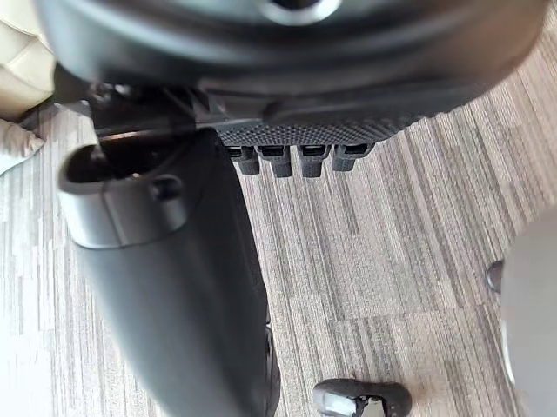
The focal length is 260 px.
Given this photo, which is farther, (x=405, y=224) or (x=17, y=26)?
(x=17, y=26)

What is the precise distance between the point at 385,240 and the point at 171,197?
587mm

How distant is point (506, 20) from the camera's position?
0.042m

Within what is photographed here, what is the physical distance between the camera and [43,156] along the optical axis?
106.1 cm

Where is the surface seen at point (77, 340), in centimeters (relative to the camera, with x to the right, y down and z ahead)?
(-66.8, 41.3, 84.1)

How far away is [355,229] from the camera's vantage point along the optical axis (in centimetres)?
60.1

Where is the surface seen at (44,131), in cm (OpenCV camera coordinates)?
(-100.5, -34.2, 108.6)

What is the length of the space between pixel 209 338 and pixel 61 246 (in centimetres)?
118.8

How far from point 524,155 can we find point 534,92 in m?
0.136

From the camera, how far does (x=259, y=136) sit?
0.077 m

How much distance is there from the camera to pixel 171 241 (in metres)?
0.047

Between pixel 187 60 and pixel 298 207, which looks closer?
pixel 187 60

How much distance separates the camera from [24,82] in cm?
92.5

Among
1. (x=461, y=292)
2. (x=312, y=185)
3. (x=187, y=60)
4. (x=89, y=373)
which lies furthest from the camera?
(x=89, y=373)

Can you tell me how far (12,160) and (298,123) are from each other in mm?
1546

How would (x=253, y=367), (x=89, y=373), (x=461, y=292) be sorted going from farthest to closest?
(x=89, y=373) → (x=461, y=292) → (x=253, y=367)

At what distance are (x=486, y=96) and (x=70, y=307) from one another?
4.320 ft

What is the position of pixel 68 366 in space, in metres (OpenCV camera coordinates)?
(-0.704, 0.501, 0.841)

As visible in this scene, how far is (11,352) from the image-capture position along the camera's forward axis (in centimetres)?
96.5

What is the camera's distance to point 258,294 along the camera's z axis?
0.076 m

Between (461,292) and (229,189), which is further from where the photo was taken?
(461,292)

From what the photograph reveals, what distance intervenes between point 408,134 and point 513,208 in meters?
0.249

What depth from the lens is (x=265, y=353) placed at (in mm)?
77
